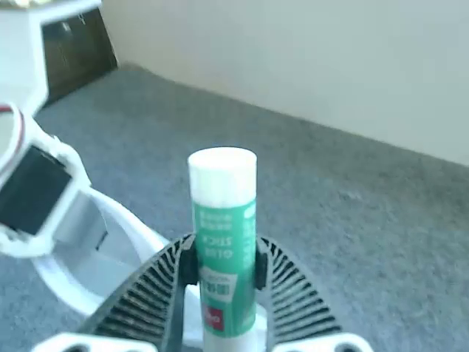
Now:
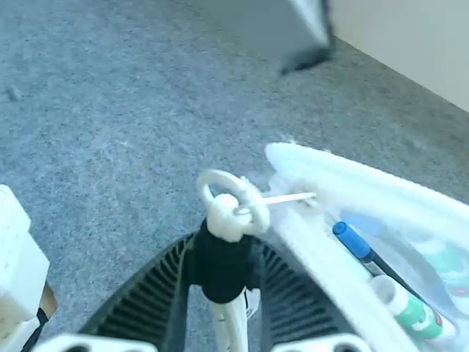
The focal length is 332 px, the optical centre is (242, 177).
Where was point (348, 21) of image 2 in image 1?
[259, 91]
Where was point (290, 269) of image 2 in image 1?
on the gripper
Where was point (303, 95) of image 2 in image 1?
hidden
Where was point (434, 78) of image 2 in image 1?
[349, 121]
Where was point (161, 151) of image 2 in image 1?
hidden
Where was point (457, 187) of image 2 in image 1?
[399, 227]
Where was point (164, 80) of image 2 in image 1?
hidden
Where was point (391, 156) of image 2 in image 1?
[332, 216]
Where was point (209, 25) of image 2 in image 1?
[137, 137]
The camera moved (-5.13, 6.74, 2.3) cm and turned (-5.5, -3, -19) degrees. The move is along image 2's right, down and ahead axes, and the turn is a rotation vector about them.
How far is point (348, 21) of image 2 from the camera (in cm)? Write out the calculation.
Match in image 1: (259, 91)
Lens distortion: small
Corrected for the turn = (259, 91) rotated by (5.5, 3, 19) degrees = (310, 70)
Shift in y = 70 - 21 = 49 px
Pixels from centre = 70 - 177 = -107 px
Depth = (focal length * move down - pixels from centre * move ahead) / shift = (332 * 6.74 - (-107) * 2.3) / 49 = (2237.68 - (-246.1)) / 49 = 2483.78 / 49 = 50.7 cm
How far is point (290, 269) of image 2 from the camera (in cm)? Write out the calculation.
Match in image 1: it moves with the camera, so can't triangulate
Depth by eye: about 10.0 cm
